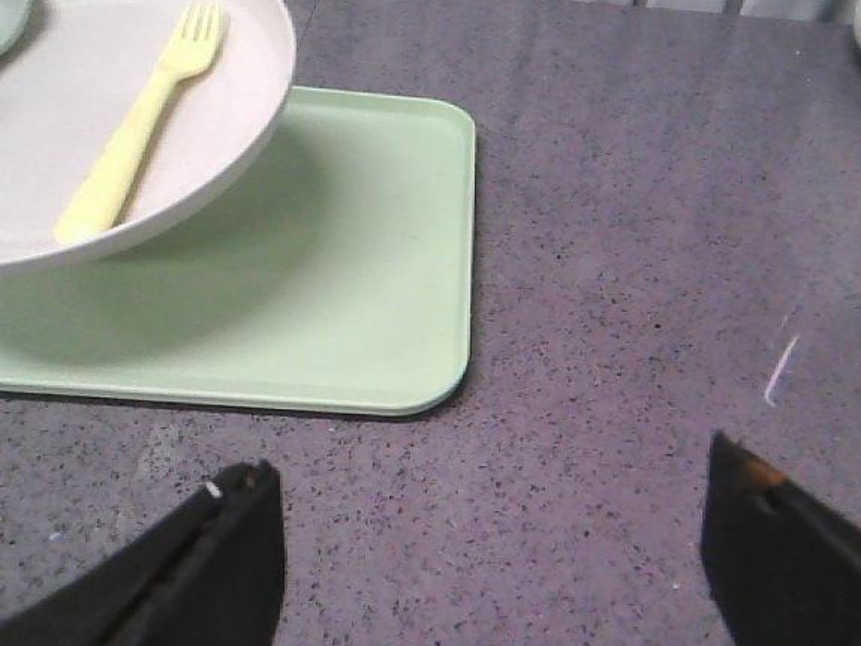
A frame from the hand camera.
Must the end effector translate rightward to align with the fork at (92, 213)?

No

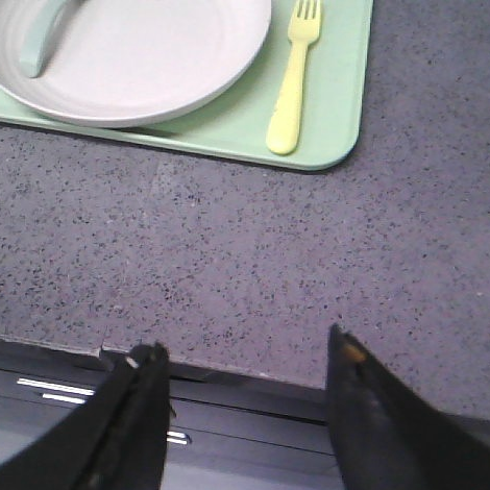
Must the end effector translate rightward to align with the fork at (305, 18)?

Yes

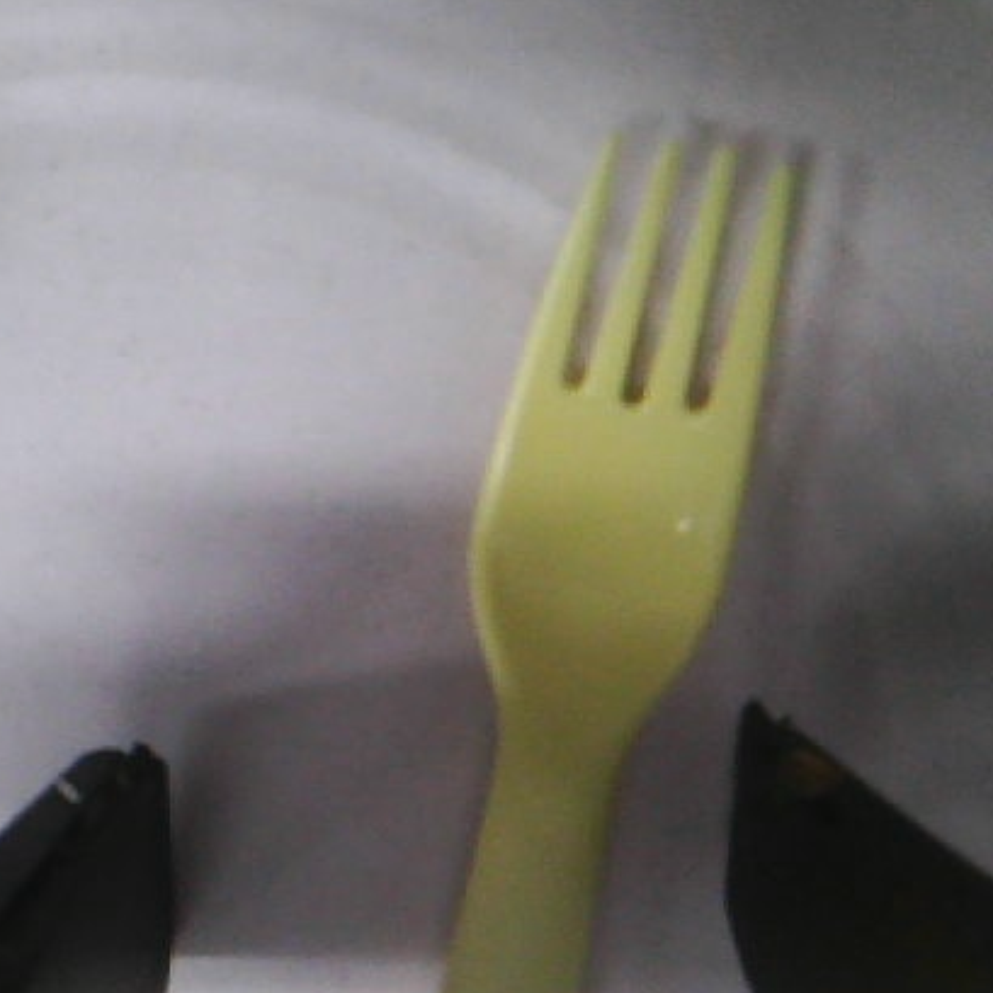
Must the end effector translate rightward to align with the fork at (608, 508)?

Yes

